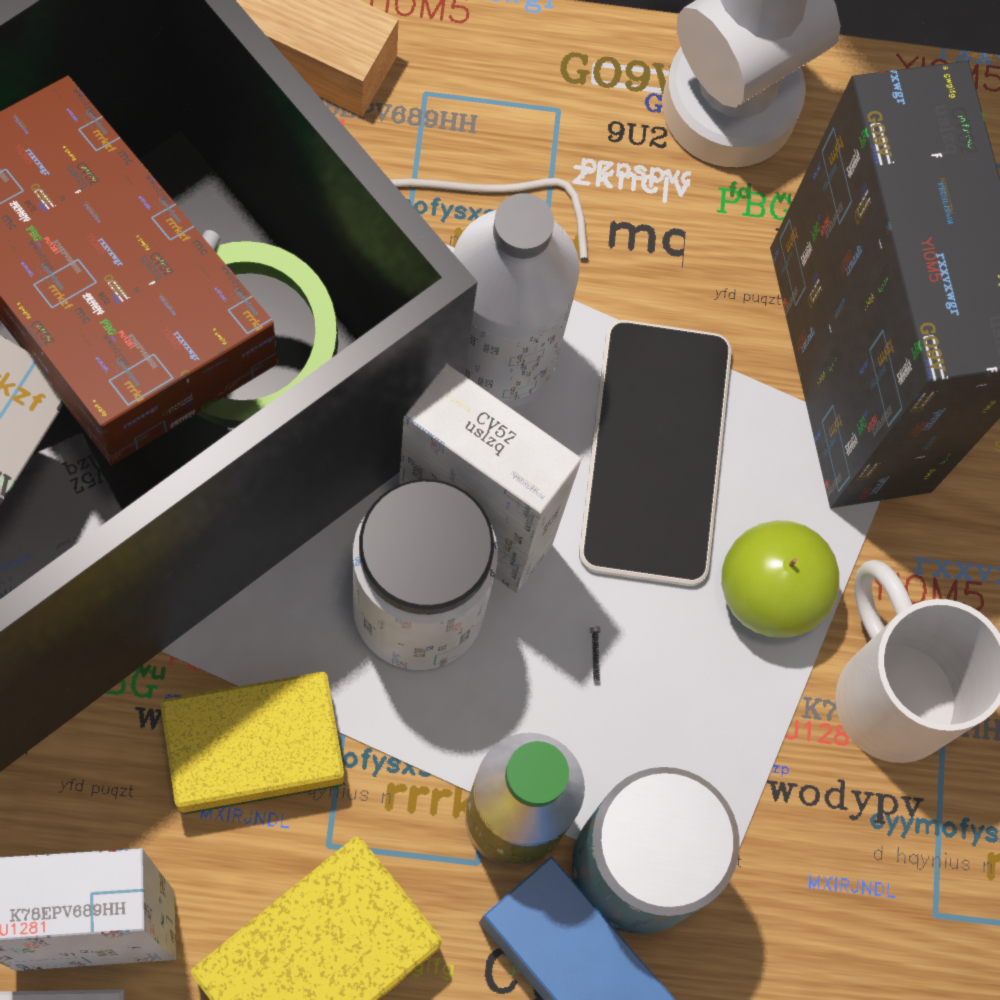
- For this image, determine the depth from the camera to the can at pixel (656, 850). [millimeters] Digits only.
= 1026
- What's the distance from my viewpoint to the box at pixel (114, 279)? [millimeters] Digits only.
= 984
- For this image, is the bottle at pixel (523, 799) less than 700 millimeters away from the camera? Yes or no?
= no
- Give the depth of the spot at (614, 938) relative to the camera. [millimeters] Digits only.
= 1081
